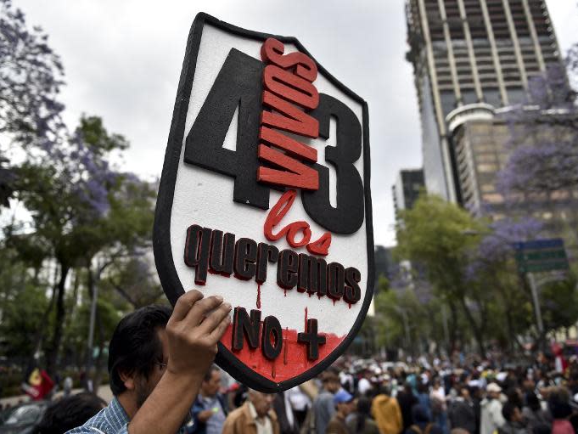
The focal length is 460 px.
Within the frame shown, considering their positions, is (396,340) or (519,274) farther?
(396,340)

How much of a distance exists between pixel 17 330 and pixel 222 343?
39324mm

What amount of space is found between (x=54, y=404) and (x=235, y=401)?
5.97 m

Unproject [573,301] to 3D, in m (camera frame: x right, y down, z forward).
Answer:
(22.35, 6.67, 35.99)

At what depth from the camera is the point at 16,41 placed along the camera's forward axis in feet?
28.9

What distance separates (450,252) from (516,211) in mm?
5996

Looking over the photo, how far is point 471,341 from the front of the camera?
57453mm

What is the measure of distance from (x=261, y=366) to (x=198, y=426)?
12.8 ft

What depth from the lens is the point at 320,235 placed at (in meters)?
1.62

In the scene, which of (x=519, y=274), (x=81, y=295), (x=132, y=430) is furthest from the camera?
(x=81, y=295)

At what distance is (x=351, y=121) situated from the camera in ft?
6.55

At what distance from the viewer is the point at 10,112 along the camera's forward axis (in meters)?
9.07

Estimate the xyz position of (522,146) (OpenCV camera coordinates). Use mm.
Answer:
(7326, -2213, 14396)

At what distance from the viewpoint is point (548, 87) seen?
496 inches

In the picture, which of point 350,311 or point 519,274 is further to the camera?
point 519,274

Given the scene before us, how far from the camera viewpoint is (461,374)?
12118 mm

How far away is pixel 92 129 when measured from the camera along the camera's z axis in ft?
50.7

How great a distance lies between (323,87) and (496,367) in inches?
1013

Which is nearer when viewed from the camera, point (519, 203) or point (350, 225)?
point (350, 225)

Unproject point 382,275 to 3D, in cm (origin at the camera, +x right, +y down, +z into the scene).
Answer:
(1141, 714, 5631)

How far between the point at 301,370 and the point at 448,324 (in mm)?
47806

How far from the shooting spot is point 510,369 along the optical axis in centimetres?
1615

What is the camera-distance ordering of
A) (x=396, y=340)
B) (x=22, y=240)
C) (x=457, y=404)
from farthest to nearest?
1. (x=396, y=340)
2. (x=22, y=240)
3. (x=457, y=404)
